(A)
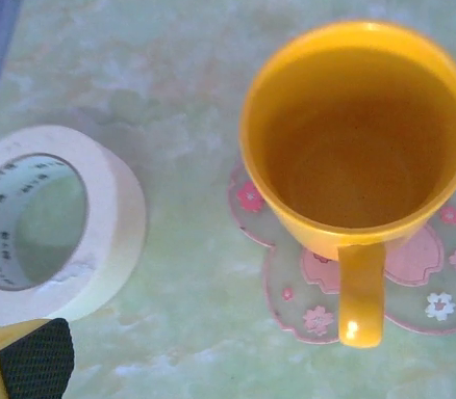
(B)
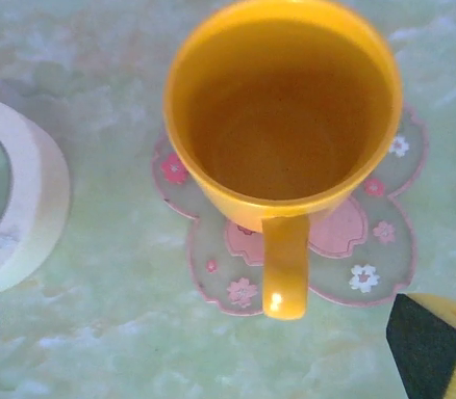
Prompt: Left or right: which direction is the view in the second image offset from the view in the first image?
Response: right

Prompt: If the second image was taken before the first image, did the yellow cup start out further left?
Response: yes

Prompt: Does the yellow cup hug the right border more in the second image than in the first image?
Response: no

